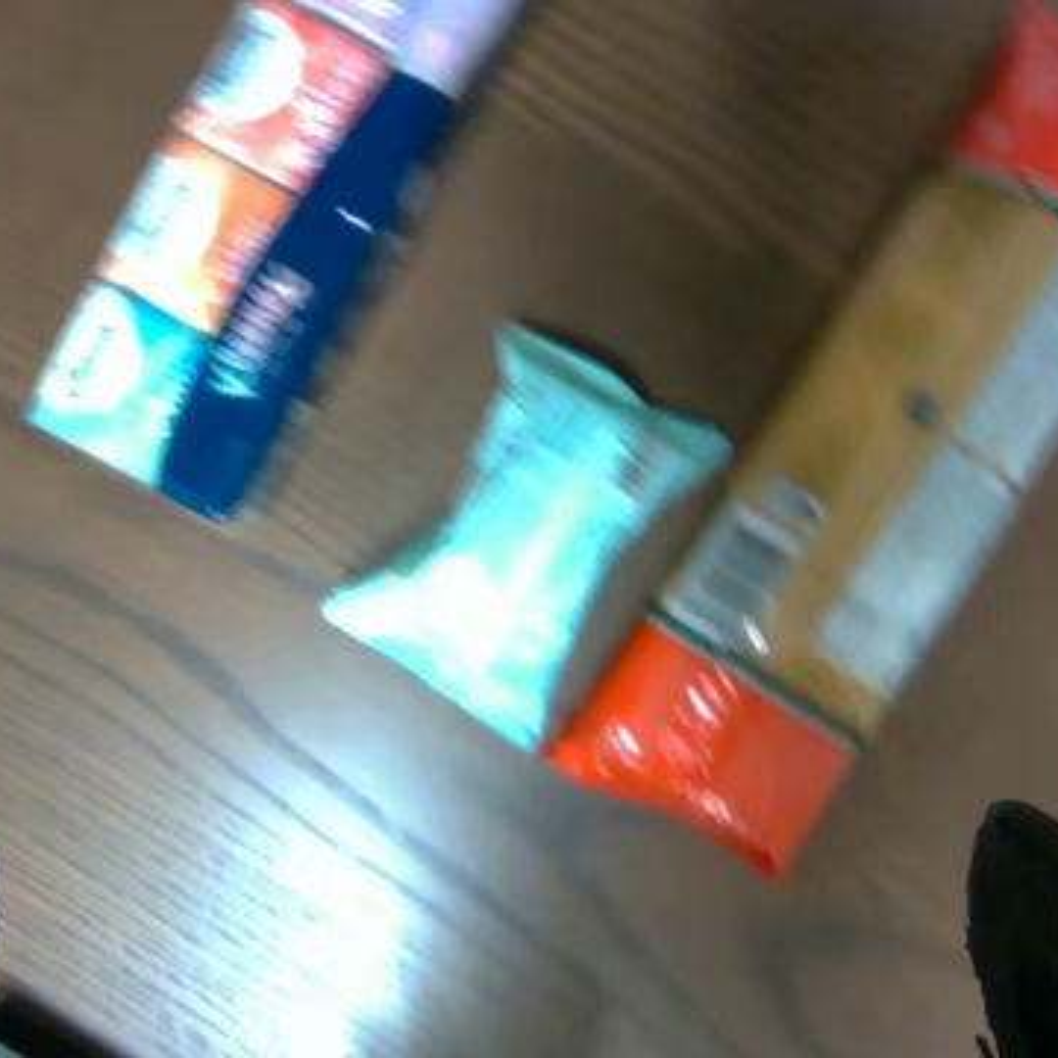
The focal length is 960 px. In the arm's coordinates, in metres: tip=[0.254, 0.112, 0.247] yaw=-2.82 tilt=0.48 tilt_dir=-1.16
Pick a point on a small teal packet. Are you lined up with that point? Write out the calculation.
Small teal packet: pixel (474, 603)
Where the gripper would land: (466, 644)
Offset right in the image ~ 0.003 m
Offset up in the image ~ 0.014 m
Image right, in the arm's axes = (cos(yaw), sin(yaw)) = (cos(-2.82), sin(-2.82)) = (-0.949, -0.316)
Image up, in the arm's axes = (-sin(yaw), cos(yaw)) = (0.316, -0.949)
Move = offset right * image right + offset up * image up = 0.003 * (-0.949, -0.316) + 0.014 * (0.316, -0.949) = (0.002, -0.014) m
New position = tip + move = (0.254, 0.112) + (0.002, -0.014) = (0.256, 0.098) m
Length of the move = sqrt(0.002**2 + (-0.014)**2) = 0.014 m
Lined up (within 0.02 m)? 0.014 < 0.02, so yes
